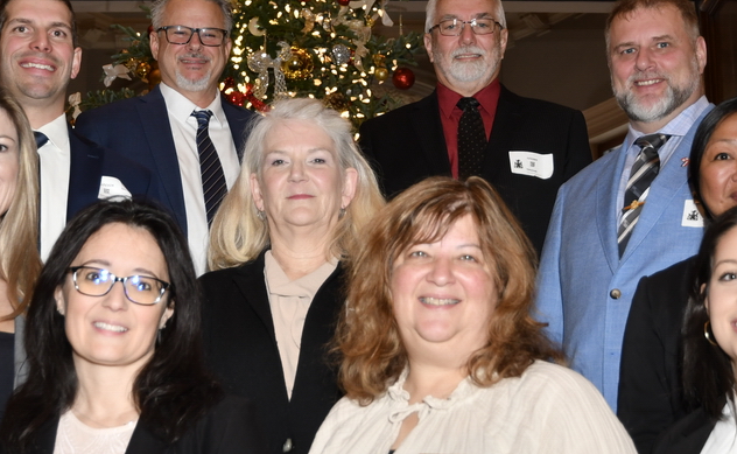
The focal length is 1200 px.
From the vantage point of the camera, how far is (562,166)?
4306 millimetres

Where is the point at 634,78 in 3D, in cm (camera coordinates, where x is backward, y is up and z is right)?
(-402, 50, 89)

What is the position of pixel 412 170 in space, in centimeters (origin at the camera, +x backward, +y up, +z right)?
(-432, 20, 16)

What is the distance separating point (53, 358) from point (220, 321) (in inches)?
24.5

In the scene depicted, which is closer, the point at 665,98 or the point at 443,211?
the point at 443,211

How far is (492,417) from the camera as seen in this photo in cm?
238

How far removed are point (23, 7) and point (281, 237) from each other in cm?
139

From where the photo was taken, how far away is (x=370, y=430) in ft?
8.51

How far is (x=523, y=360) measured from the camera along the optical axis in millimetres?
2458

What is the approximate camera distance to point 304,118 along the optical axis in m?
3.59

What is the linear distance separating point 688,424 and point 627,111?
162 centimetres

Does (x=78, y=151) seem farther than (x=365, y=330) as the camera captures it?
Yes

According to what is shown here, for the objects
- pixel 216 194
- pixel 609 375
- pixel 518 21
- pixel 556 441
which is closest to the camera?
pixel 556 441

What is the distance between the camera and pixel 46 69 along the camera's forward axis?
402cm

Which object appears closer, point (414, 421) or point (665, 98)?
point (414, 421)

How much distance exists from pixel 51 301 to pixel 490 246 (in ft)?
3.23

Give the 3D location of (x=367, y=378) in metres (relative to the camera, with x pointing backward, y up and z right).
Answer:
(-2.69, -0.34, 0.00)

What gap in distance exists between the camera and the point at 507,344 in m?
2.51

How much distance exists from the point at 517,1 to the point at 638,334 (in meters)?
6.15

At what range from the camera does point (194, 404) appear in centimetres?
250

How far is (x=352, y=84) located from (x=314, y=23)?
0.35 meters

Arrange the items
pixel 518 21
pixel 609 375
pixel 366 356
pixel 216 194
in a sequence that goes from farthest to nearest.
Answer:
pixel 518 21, pixel 216 194, pixel 609 375, pixel 366 356

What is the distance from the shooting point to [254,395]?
3.10m
